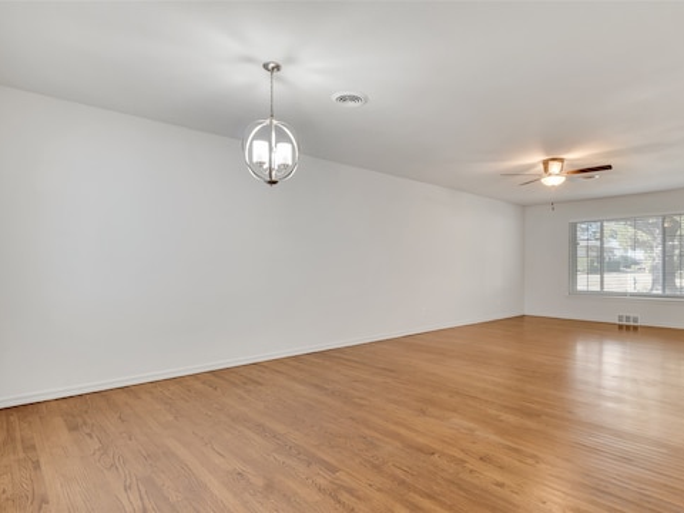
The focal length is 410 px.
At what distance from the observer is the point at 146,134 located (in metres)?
4.10

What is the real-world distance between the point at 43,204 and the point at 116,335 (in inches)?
49.7

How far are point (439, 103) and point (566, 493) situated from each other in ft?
9.54

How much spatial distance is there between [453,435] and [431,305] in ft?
14.2

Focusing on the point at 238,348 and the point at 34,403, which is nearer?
the point at 34,403

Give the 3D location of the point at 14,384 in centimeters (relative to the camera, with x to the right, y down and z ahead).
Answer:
(-257, 101, 346)

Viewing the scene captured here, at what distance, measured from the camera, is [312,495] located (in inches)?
80.2

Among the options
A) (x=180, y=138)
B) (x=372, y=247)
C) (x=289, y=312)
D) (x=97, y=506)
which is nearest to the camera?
(x=97, y=506)

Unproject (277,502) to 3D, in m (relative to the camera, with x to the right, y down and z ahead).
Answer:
(-0.30, 1.18, 2.00)

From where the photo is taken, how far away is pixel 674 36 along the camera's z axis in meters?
2.29

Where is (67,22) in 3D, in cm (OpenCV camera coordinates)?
(-158, -136, 252)

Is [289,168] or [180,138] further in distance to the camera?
[180,138]

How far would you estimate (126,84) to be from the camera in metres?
3.33

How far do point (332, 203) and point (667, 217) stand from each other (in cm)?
608

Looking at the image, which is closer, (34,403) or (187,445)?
(187,445)

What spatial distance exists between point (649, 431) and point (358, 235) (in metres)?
3.98

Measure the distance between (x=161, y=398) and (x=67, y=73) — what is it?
2.62 metres

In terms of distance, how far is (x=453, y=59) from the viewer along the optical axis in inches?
106

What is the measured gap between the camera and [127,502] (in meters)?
2.07

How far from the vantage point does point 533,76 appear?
287cm

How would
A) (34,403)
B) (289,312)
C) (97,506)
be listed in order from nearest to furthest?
(97,506)
(34,403)
(289,312)

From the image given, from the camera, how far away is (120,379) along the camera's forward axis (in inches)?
154

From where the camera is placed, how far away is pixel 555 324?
742 centimetres
